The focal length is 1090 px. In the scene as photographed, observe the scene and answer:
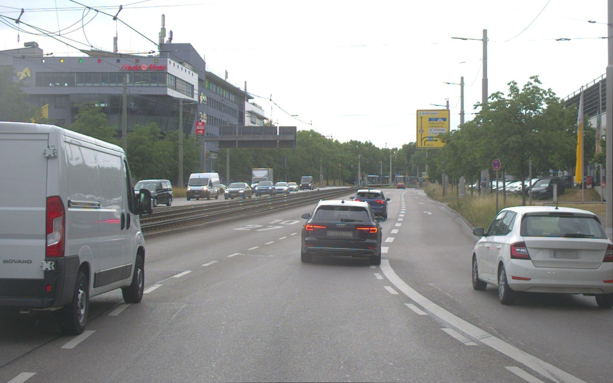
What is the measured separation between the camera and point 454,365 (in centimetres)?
1040

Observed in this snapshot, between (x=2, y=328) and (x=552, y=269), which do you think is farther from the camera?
(x=552, y=269)

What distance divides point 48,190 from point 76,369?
167 centimetres

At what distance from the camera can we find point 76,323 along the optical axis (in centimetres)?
1110

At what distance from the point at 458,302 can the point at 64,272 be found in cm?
844

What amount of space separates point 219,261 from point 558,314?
36.4 feet

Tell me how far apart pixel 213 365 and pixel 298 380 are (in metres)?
1.17

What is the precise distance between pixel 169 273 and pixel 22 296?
11.6 metres

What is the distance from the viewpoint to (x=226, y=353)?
11194 millimetres

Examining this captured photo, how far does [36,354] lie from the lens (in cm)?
1068

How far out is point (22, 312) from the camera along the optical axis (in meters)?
10.2

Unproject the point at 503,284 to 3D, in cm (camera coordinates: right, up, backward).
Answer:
(304, -147, -1676)

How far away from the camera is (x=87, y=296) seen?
11.5m

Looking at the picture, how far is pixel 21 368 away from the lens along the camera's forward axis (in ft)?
32.8

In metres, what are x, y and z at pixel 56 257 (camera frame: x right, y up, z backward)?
(-2.33, -0.65, -10.29)

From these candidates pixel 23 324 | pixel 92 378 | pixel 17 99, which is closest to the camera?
pixel 92 378

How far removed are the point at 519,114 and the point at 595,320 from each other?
92.3 ft

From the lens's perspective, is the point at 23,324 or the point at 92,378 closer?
the point at 92,378

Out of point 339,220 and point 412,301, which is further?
point 339,220

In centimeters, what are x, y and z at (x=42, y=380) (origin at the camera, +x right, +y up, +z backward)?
(-223, -163, -933)

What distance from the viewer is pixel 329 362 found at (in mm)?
10483

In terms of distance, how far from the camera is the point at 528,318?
49.7ft

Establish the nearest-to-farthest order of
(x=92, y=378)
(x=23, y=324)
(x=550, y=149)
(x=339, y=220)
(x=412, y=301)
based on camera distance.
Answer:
(x=92, y=378) → (x=23, y=324) → (x=412, y=301) → (x=339, y=220) → (x=550, y=149)
